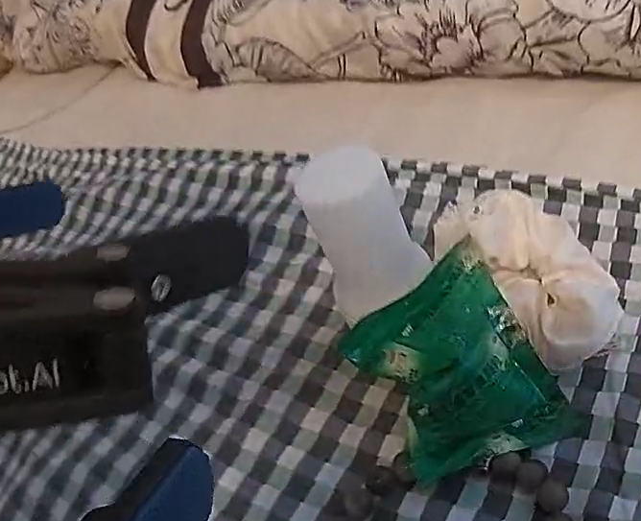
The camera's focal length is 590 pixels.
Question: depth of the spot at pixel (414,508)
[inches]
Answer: Roughly 8.2 in

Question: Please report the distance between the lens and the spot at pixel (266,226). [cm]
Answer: Roughly 33.8 cm

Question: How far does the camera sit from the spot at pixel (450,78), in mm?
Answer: Roughly 411 mm

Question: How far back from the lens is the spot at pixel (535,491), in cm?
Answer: Roughly 19.5 cm

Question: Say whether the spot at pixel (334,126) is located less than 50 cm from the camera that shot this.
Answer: Yes

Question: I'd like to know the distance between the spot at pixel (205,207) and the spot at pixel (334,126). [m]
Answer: Roughly 0.106 m

